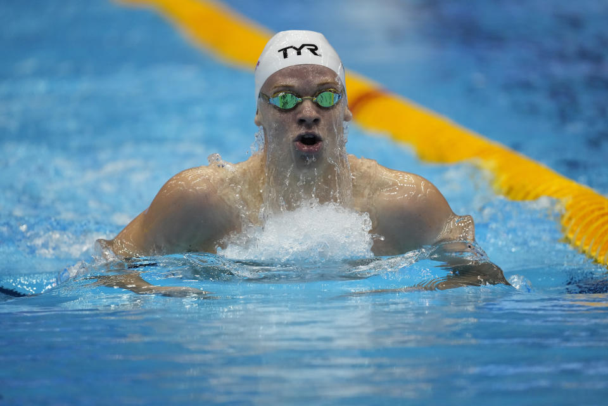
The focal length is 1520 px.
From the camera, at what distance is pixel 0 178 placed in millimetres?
11070

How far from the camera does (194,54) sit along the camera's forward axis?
1608 centimetres

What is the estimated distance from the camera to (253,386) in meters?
3.23

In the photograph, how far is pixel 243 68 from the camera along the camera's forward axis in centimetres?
1522

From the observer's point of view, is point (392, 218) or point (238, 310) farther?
point (392, 218)

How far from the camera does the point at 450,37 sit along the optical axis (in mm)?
19516

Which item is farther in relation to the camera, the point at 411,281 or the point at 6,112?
the point at 6,112

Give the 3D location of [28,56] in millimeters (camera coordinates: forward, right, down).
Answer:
(16531, -2987, -1591)

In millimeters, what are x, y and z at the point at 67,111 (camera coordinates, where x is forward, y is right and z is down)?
(14133, -2195, -849)

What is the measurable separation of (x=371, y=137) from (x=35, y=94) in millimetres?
4079

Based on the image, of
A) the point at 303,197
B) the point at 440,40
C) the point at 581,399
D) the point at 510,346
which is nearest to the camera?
the point at 581,399

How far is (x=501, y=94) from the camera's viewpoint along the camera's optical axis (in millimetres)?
15602

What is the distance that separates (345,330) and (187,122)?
958 centimetres

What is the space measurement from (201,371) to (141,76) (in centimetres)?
1228

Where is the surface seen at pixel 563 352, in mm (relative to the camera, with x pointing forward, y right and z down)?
(3650, 623, 357)

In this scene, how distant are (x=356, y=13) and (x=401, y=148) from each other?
1089 centimetres

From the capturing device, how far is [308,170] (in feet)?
18.2

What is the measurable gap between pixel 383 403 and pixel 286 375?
1.33ft

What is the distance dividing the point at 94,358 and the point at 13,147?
923 cm

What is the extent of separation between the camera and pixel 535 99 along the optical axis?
1527cm

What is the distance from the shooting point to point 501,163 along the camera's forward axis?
9914 millimetres

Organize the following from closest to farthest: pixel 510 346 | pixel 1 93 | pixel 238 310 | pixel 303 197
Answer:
pixel 510 346 < pixel 238 310 < pixel 303 197 < pixel 1 93

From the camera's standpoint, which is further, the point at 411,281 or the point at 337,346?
the point at 411,281
